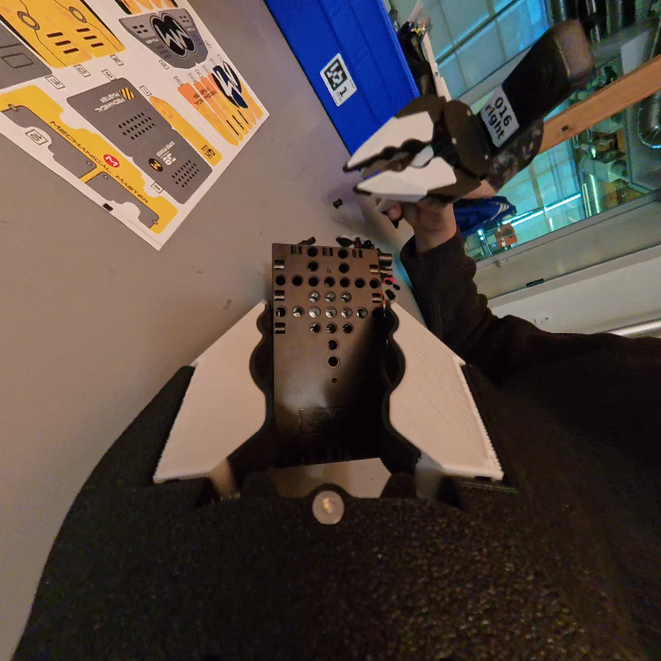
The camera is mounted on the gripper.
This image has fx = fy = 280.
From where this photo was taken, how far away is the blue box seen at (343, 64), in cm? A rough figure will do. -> 33cm.
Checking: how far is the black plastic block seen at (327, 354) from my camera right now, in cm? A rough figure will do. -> 13cm.
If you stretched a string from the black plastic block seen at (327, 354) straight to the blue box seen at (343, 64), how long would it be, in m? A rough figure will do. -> 0.39m.
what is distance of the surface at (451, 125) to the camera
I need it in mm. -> 250mm.
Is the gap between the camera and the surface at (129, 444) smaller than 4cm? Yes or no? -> No.
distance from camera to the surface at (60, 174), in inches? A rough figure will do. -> 4in.
